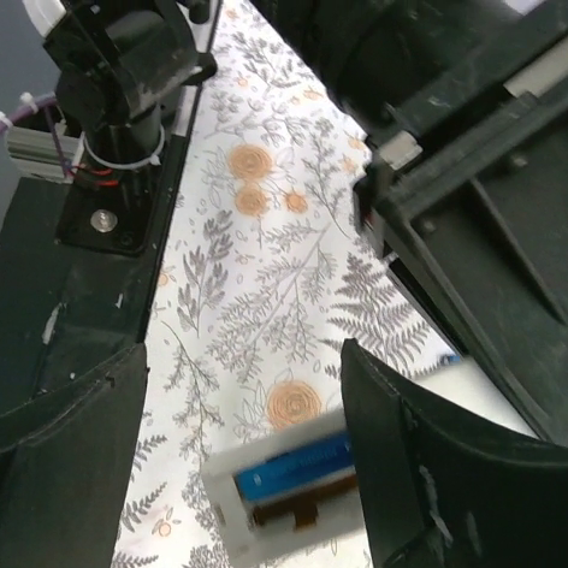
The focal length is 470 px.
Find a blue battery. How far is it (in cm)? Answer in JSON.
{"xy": [302, 466], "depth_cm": 14.6}
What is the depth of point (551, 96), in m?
0.121
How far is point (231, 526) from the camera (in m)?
0.150
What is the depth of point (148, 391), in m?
0.331
